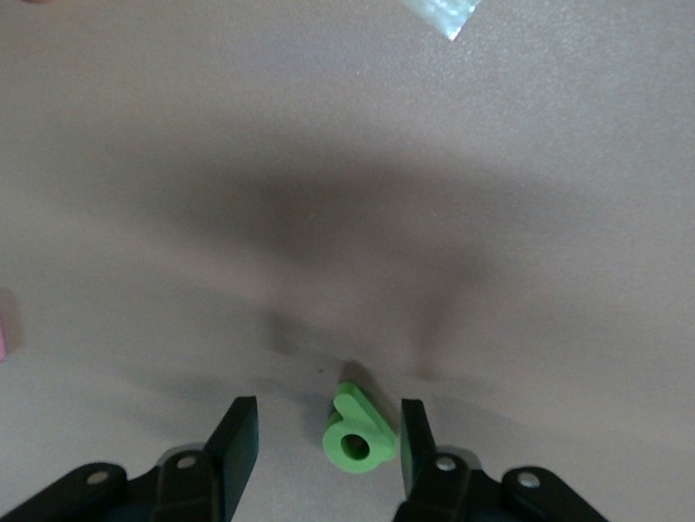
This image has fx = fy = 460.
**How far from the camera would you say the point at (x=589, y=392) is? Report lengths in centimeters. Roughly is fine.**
roughly 16 cm

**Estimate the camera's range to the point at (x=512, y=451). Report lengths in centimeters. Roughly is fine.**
roughly 17 cm

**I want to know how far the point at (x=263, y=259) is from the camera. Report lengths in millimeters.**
roughly 160 mm

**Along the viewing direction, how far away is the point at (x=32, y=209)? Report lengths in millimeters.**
roughly 167 mm

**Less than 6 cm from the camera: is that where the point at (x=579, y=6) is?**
no

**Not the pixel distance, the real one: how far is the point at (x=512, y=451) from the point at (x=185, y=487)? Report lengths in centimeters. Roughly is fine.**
roughly 12 cm

